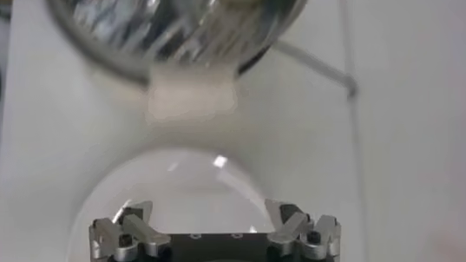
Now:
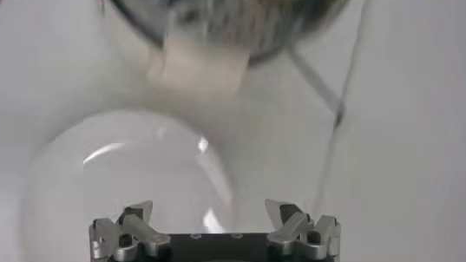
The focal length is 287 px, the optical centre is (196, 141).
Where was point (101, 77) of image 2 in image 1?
[109, 133]
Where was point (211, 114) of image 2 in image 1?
[223, 132]
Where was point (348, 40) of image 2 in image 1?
[333, 14]
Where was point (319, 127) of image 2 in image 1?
[336, 108]
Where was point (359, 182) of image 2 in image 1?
[398, 148]
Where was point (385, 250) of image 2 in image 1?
[456, 210]
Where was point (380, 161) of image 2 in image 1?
[412, 120]
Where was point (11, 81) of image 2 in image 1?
[32, 163]
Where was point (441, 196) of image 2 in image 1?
out of view
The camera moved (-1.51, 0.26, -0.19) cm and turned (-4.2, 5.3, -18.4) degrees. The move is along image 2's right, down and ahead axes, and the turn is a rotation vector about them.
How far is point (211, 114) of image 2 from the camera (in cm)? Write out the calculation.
In image 1: (223, 132)
Lens distortion: small
Without the rotation = (223, 132) rotated by (4.2, -5.3, 18.4) degrees = (202, 116)
Disparity in x = 202 - 211 = -9 px, too small to triangulate
Depth by eye ~ 48.3 cm
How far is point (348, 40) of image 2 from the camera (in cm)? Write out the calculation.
In image 1: (333, 14)
Lens distortion: small
Without the rotation = (333, 14) rotated by (4.2, -5.3, 18.4) degrees = (341, 40)
Disparity in x = 341 - 348 = -7 px, too small to triangulate
Depth by eye ~ 57.0 cm
